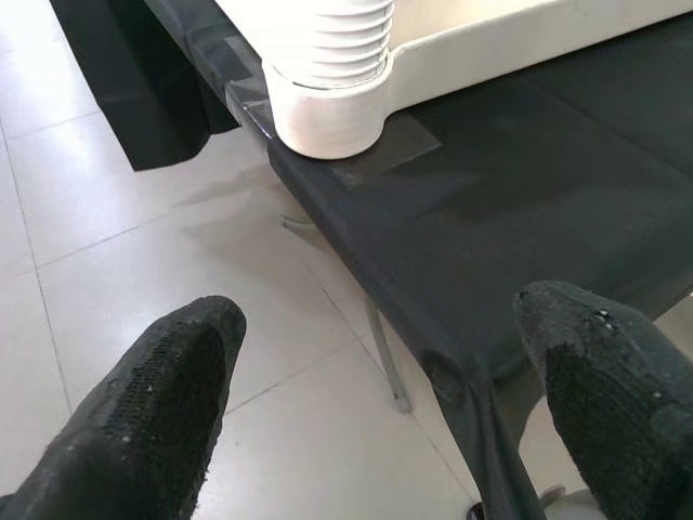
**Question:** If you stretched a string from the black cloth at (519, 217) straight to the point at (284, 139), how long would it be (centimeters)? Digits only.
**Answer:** 15.2

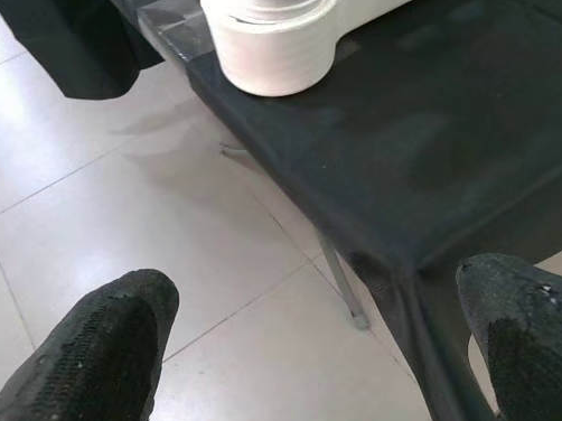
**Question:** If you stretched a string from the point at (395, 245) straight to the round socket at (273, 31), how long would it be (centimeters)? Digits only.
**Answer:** 12.8

